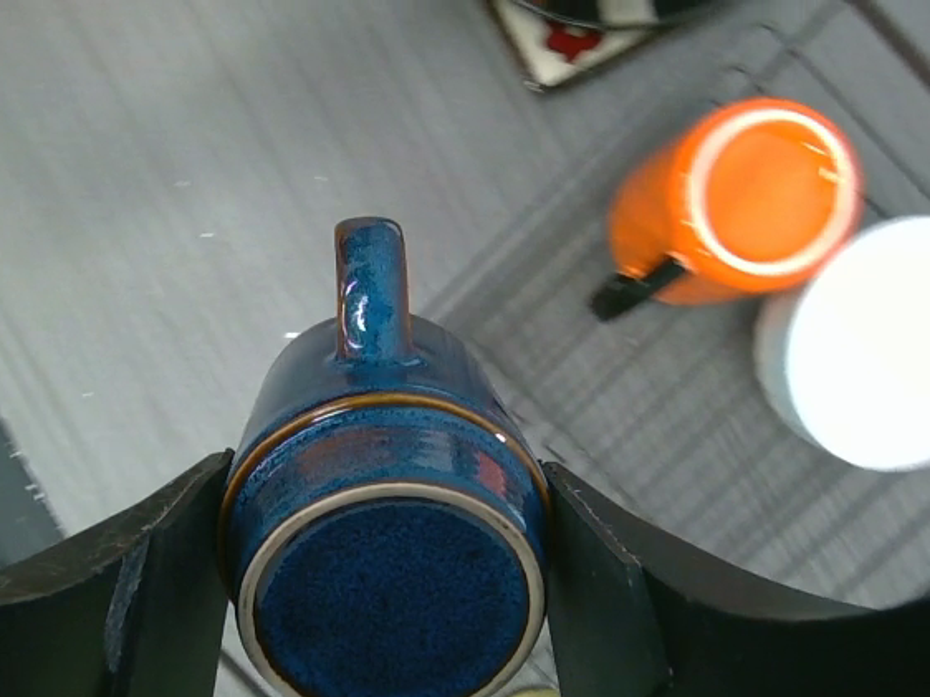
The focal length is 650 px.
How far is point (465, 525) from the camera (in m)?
0.103
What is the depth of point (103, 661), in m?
0.074
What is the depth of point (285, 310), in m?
0.396
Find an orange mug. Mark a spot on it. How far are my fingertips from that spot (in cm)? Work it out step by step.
Where the fingertips would meet: at (390, 475), depth ≈ 14.9 cm
Orange mug: at (743, 206), depth ≈ 27.8 cm
Ahead = object depth − fingertip depth = 27.8 − 14.9 = 12.9 cm
Right of the fingertips ≈ 15.0 cm
Down from the fingertips ≈ -10.0 cm
Straight-line distance = √(ahead² + right² + down²) = √(12.9² + 15.0² + (-10.0)²) = 22.2 cm
